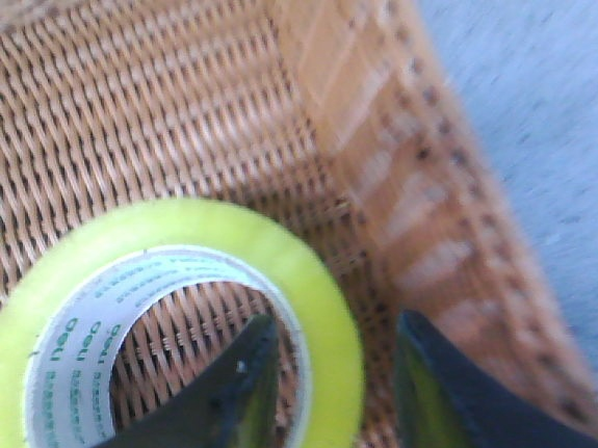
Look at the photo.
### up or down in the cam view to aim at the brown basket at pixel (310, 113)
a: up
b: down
a: up

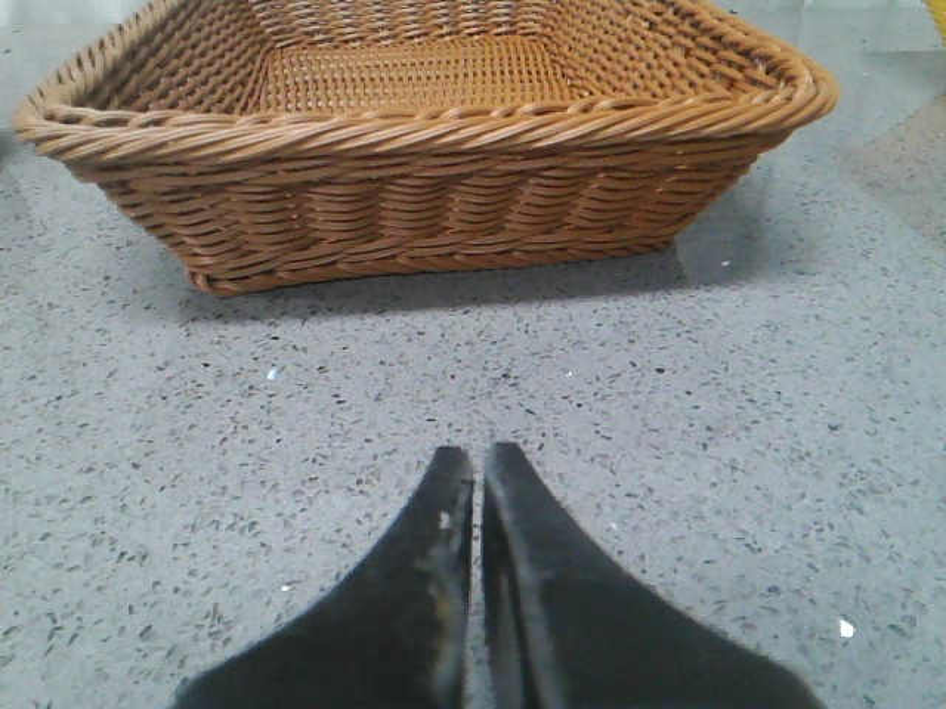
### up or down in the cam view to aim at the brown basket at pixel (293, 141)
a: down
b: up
b: up

